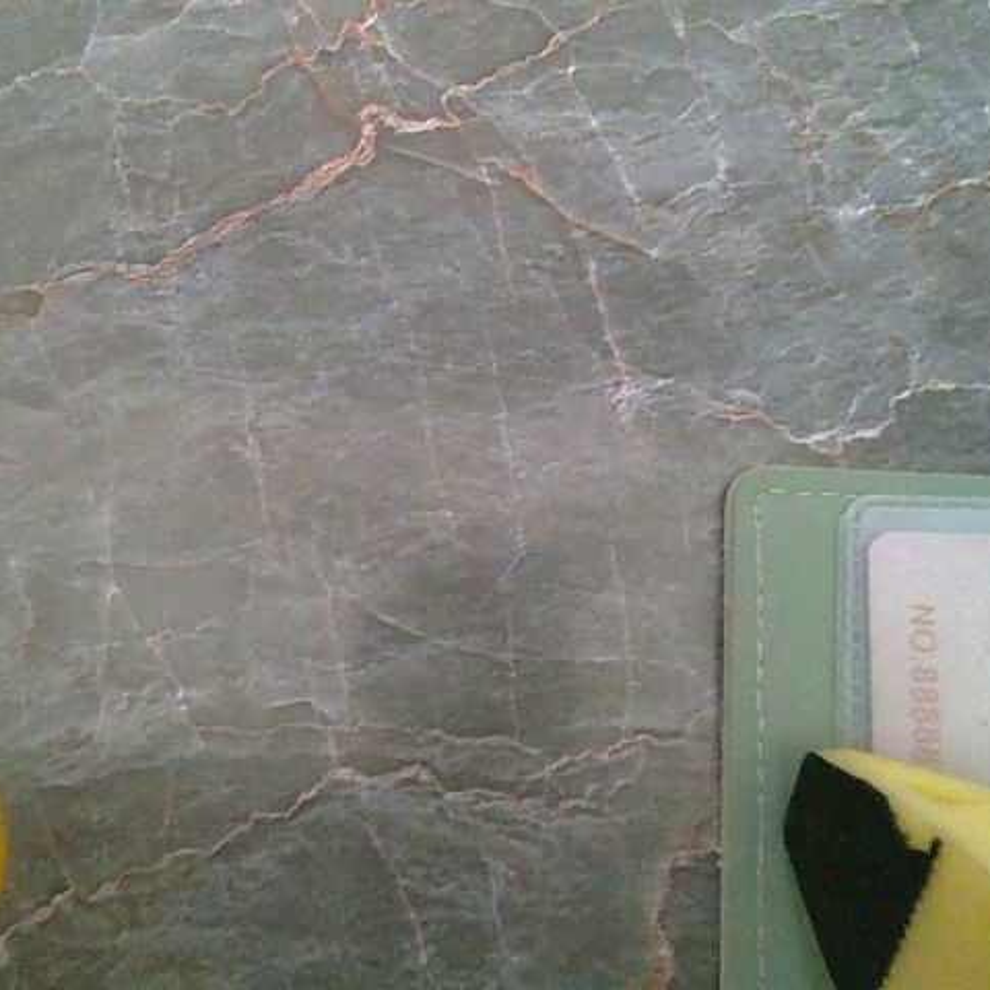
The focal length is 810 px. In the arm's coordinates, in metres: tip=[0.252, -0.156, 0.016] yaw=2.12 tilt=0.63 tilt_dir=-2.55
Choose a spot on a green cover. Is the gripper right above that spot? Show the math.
Green cover: pixel (786, 510)
Going straight down, the gripper lands at: (397, 785)
Offset right in the image ≈ 0.050 m
Offset up in the image ≈ 0.034 m
Image right, in the arm's axes = (cos(yaw), sin(yaw)) = (cos(2.12), sin(2.12)) = (-0.522, 0.853)
Image up, in the arm's axes = (-sin(yaw), cos(yaw)) = (-0.853, -0.522)
Move = offset right · image right + offset up · image up = 0.050 · (-0.522, 0.853) + 0.034 · (-0.853, -0.522) = (-0.055, 0.025) m
Target = tip + move = (0.252, -0.156) + (-0.055, 0.025) = (0.197, -0.131) m
Distance to move = √((-0.055)² + 0.025²) = 0.060 m
Lined up (within 0.02 m)? 0.060 ≥ 0.02, so no
